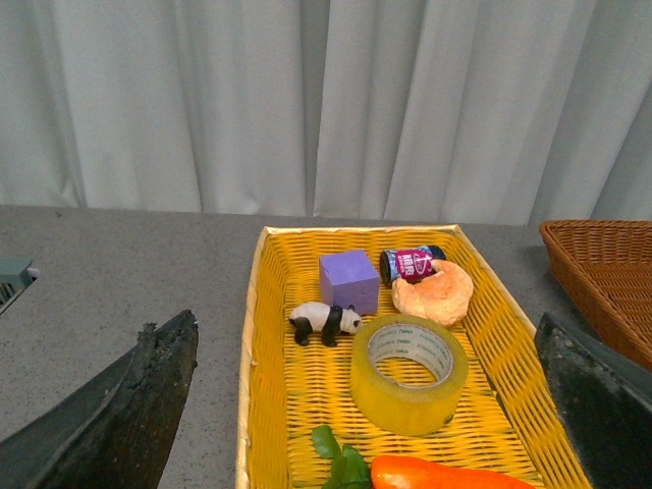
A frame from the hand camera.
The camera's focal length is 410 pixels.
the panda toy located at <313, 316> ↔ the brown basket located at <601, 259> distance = 47.5 centimeters
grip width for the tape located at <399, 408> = 9.9 centimeters
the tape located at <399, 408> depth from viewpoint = 34.8 centimeters
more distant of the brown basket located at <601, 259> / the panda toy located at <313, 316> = the brown basket
